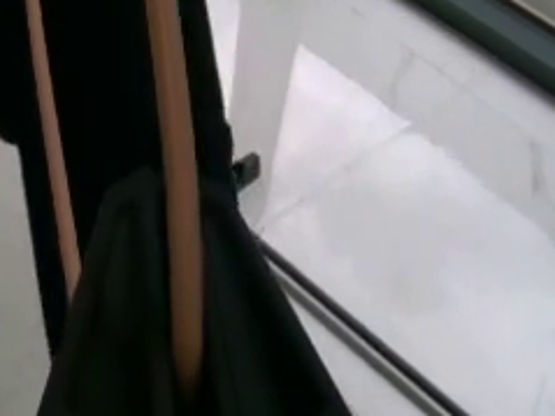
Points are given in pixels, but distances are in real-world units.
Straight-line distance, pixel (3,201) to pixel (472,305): 0.81 m.
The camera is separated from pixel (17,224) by 1.28 m.
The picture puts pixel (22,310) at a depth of 1.19 m.
